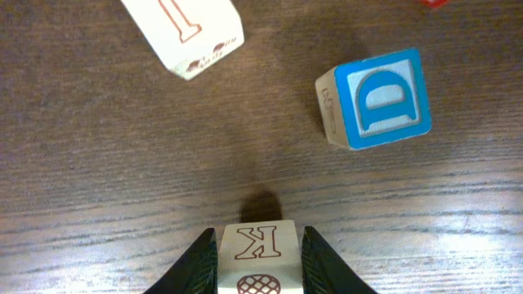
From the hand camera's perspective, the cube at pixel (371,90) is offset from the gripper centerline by 2.0 inches up.
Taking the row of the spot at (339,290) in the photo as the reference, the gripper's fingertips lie above it.
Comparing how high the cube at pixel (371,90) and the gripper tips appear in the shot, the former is higher.
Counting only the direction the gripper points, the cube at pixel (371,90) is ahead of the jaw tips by 0.8 inches.
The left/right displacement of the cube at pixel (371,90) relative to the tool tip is 1.5 inches right.
